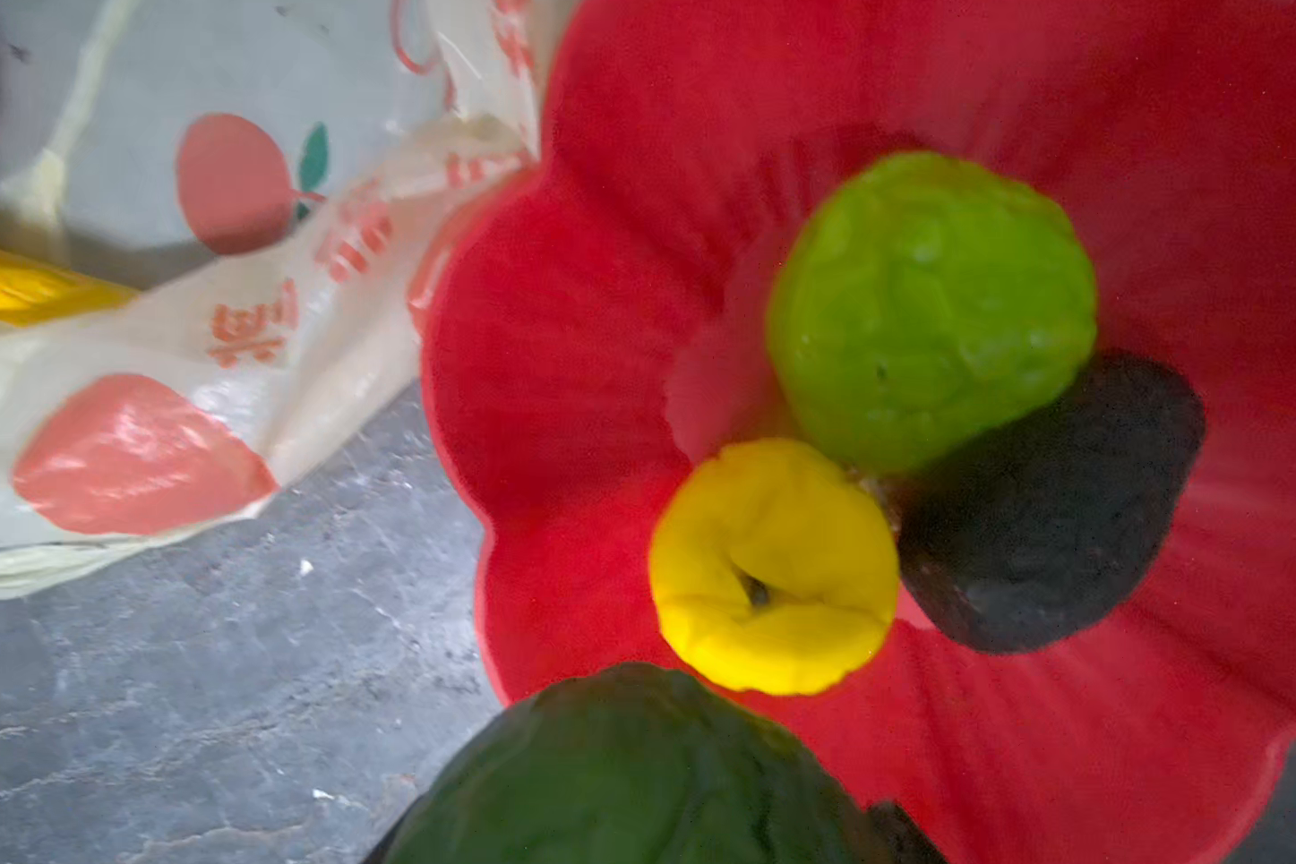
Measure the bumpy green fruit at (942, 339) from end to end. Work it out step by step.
Actual size ≈ 6.1 cm
Endpoints: (859, 175), (988, 428)
Size in the image = sqrt((988 - 859)^2 + (428 - 175)^2) = 284 px
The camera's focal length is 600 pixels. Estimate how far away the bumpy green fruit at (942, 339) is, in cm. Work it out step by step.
Distance = focal length * actual size / size in the image = 600 * 6.1 / 284 = 12.9 cm
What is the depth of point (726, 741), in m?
0.073
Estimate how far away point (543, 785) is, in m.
0.067
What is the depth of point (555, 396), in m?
0.182
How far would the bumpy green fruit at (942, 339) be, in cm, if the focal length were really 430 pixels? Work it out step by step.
Distance = focal length * actual size / size in the image = 430 * 6.1 / 284 = 9.2 cm
